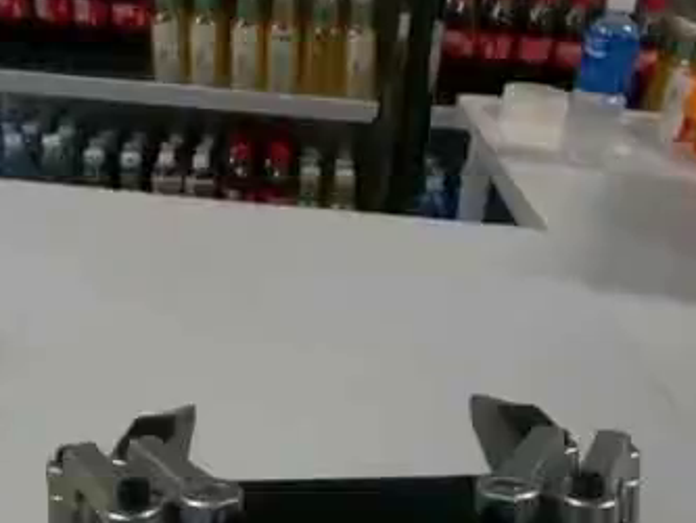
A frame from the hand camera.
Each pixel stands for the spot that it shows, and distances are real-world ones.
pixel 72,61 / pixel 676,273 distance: 111.3cm
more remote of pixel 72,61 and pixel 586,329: pixel 72,61
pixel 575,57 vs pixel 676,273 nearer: pixel 676,273
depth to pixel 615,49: 80.9cm
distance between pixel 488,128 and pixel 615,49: 22.8cm
